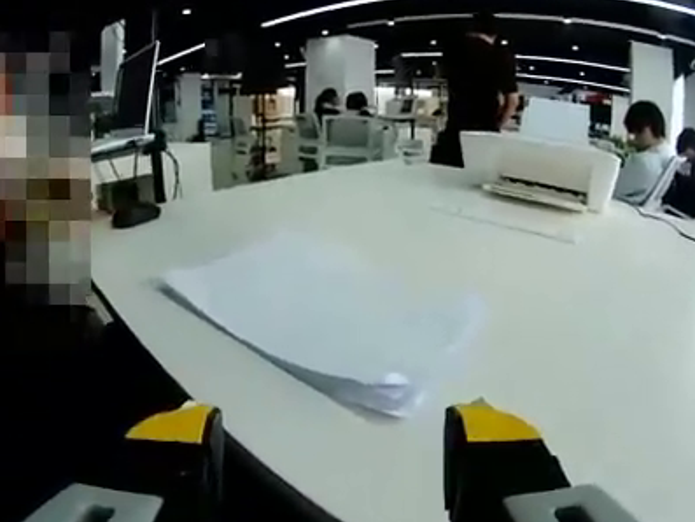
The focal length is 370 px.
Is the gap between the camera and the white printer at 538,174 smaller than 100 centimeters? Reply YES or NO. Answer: YES
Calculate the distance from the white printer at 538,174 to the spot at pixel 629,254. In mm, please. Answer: roughly 394 millimeters
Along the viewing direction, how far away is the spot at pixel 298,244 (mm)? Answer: About 499 millimeters from the camera.
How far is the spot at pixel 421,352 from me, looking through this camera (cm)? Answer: The camera is 28.1 centimeters from the spot at pixel 421,352.
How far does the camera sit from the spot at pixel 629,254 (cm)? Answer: Estimated at 49.1 centimeters.
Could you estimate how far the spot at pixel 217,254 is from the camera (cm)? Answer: The camera is 45.7 centimeters from the spot at pixel 217,254.
